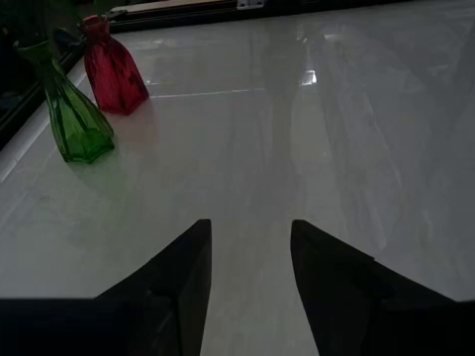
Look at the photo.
* **jaw tip to the green vase at pixel [81, 129] distance:** 0.294 metres
* **the red vase at pixel [119, 88] relative to gripper:** left 0.143 metres, up 0.028 metres, forward 0.313 metres
